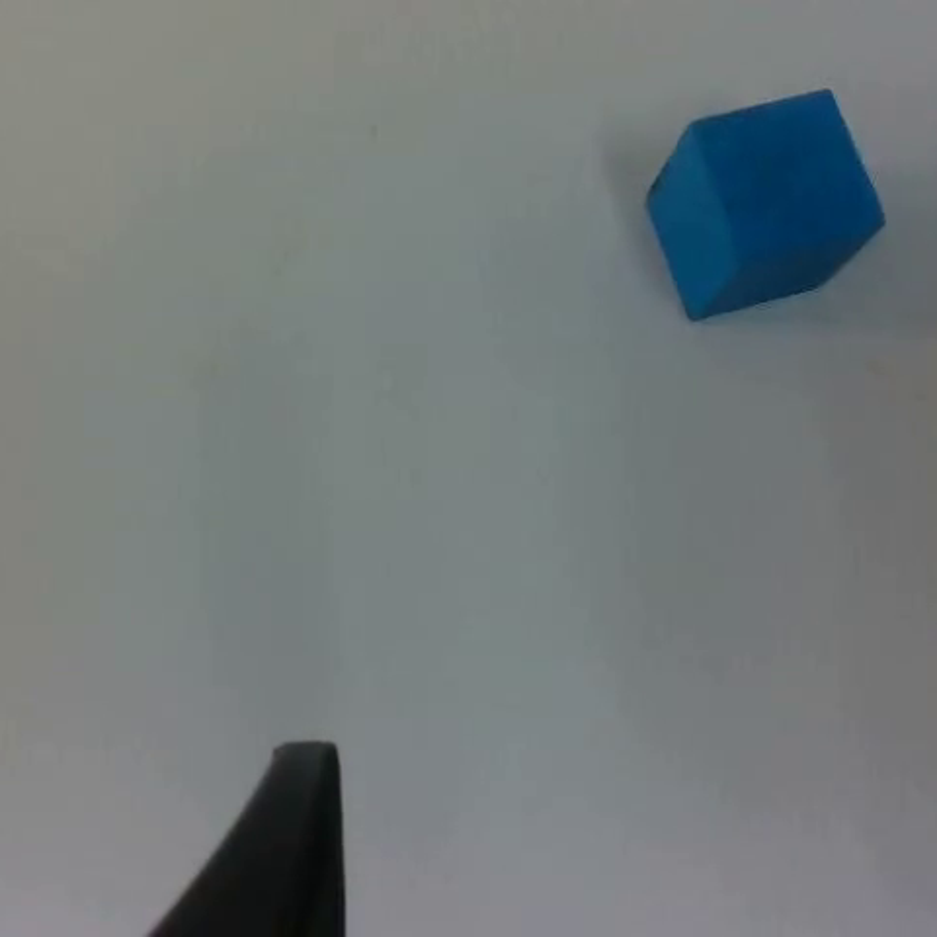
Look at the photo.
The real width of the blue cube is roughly 0.070 m.
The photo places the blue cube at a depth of 0.373 m.
